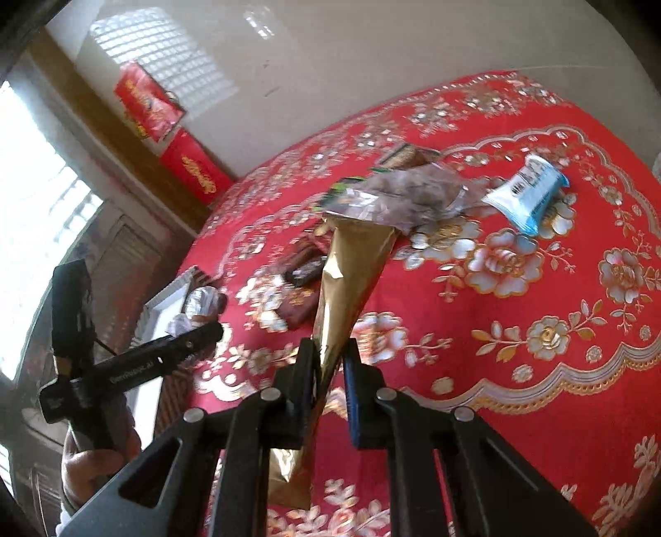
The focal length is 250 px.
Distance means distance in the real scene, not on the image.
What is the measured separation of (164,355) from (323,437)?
4.77 inches

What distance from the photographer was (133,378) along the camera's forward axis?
117 mm

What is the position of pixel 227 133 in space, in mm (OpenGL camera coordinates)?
(-276, 399, -578)

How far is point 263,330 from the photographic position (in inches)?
9.81

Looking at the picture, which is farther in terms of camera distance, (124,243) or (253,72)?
(124,243)

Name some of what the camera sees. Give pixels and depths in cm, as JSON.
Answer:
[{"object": "long gold foil packet", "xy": [347, 281], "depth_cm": 11.3}, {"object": "blue-white packet", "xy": [529, 194], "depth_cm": 13.7}]

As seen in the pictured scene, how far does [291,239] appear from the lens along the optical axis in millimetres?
318

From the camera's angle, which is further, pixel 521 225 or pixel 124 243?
pixel 124 243

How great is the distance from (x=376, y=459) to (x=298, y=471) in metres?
0.059

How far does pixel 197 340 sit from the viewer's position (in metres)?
0.177

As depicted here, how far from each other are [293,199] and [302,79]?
33.0 centimetres

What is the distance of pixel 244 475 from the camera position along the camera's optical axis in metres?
0.045

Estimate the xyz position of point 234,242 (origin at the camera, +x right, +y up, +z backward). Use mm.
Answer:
(-164, 63, -421)

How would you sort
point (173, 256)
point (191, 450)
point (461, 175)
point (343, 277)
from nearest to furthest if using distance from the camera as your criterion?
1. point (191, 450)
2. point (343, 277)
3. point (461, 175)
4. point (173, 256)

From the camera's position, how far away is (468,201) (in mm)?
192

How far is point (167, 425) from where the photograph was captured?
21.8cm

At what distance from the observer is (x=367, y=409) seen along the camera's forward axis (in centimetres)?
7.5
